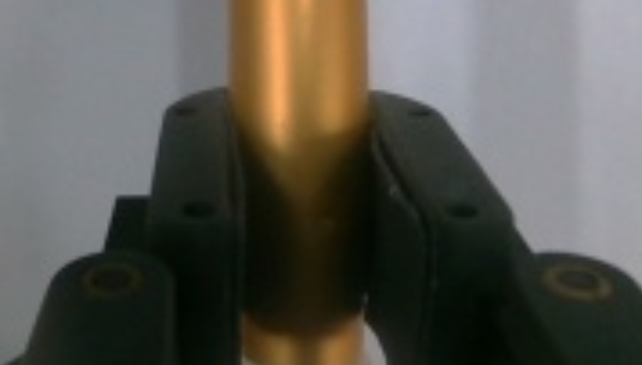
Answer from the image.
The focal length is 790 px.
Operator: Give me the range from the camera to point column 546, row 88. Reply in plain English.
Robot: Point column 546, row 88 has a depth from the camera of 16.1 cm.
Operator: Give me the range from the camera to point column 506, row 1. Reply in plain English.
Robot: Point column 506, row 1 has a depth from the camera of 16.0 cm.
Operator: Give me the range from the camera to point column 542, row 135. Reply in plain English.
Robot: Point column 542, row 135 has a depth from the camera of 16.2 cm.
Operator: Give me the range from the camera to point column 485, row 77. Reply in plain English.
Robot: Point column 485, row 77 has a depth from the camera of 16.1 cm.
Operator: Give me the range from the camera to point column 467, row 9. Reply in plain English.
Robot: Point column 467, row 9 has a depth from the camera of 16.0 cm.
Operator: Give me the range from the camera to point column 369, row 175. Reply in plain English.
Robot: Point column 369, row 175 has a depth from the camera of 8.4 cm.
